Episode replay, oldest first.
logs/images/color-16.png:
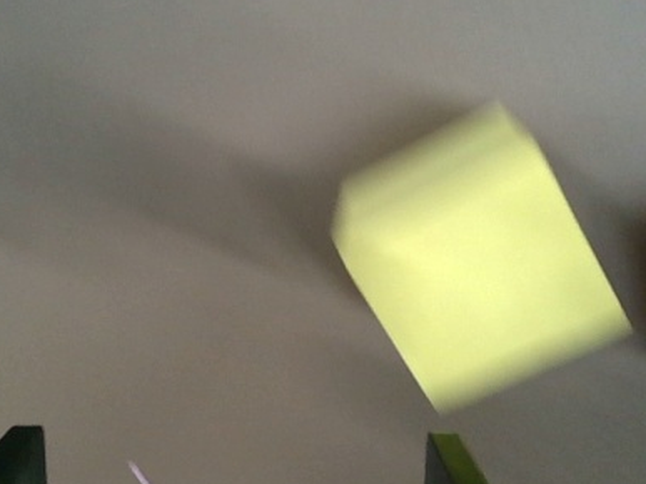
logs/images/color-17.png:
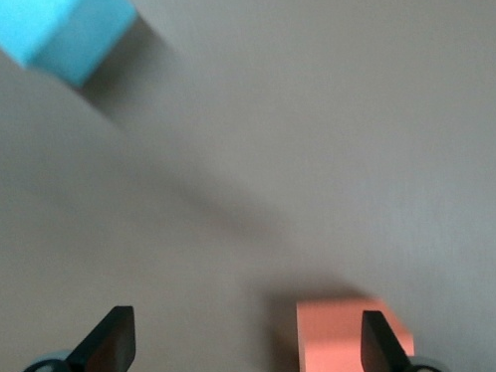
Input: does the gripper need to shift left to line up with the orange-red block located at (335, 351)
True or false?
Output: False
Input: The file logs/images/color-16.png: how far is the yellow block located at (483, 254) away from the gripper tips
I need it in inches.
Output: 3.5
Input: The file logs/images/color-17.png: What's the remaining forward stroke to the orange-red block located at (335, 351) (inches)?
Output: 1.4
